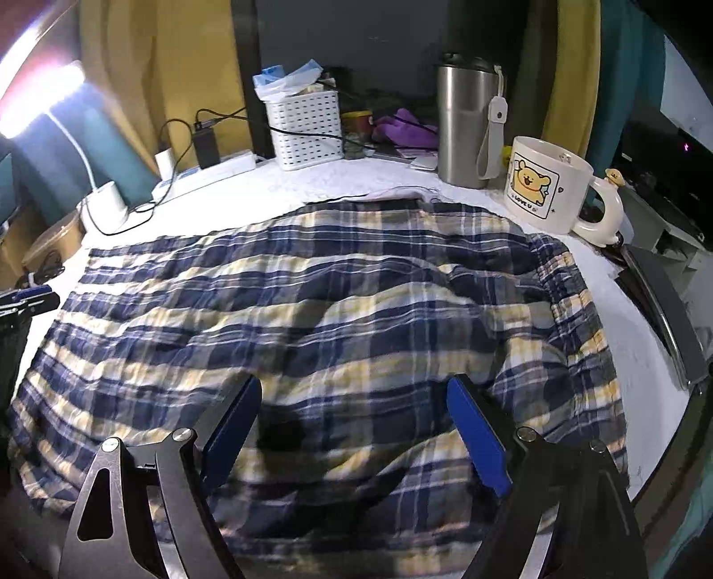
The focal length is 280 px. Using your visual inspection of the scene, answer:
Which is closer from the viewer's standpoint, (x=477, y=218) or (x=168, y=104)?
(x=477, y=218)

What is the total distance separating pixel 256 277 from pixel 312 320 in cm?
5.5

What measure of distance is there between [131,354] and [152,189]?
0.403 m

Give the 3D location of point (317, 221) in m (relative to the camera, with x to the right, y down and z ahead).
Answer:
(-0.026, -0.060, 0.189)

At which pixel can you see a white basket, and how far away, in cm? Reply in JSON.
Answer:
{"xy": [305, 129], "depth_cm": 32.5}

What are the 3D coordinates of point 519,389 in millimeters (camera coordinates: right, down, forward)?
(71, 36, 98)

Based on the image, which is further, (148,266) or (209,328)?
(148,266)

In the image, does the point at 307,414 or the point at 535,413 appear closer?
the point at 535,413

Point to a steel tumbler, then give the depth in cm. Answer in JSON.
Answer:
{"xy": [465, 125], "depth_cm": 23.5}

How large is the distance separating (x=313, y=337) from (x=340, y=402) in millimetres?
40

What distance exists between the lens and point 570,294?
110 millimetres

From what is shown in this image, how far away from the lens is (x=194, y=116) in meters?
0.320

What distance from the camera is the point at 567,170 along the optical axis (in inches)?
6.93

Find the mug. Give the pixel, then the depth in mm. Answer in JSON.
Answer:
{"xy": [548, 185], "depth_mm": 198}

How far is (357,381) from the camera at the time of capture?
11.9 centimetres

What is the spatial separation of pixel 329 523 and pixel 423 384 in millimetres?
71

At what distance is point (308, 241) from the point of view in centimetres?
18.5

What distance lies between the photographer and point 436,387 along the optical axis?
0.107m

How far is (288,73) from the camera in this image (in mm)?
279

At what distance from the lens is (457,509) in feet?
0.254
